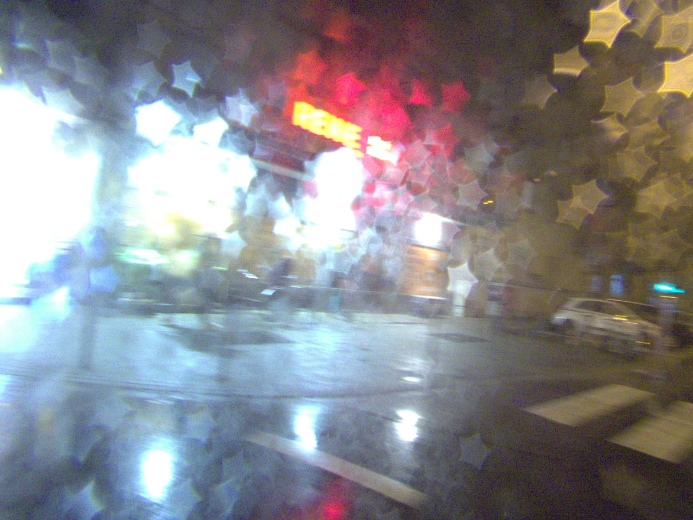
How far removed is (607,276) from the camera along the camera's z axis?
30.5 meters

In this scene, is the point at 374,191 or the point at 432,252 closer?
the point at 374,191

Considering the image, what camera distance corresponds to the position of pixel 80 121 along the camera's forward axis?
332 inches

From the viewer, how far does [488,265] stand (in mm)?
18978

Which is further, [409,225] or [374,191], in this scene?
[409,225]

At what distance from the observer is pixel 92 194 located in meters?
8.25

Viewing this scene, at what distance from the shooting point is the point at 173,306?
7517 millimetres

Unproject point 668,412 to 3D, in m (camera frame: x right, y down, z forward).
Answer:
(4.96, 2.25, 6.58)

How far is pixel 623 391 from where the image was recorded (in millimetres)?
7706

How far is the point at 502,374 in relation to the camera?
7602 mm

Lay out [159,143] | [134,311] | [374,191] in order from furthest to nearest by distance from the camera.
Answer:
1. [374,191]
2. [159,143]
3. [134,311]

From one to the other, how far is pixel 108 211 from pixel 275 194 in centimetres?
398

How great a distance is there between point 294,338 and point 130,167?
4.66m

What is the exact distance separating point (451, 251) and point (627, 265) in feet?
70.7

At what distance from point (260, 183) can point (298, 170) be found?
5.25 feet

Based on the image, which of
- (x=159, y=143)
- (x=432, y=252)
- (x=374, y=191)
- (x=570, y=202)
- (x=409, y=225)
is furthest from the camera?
(x=570, y=202)

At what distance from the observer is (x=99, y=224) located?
826 cm

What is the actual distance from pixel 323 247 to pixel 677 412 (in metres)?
8.49

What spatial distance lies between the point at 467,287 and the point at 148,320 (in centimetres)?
1260

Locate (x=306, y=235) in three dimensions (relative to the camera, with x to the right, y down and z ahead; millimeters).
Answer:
(-1106, -649, 11816)

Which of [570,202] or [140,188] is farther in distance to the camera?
[570,202]

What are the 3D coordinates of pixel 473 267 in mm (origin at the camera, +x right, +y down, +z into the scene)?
(5343, 307, 18086)

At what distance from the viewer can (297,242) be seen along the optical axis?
11.6 metres
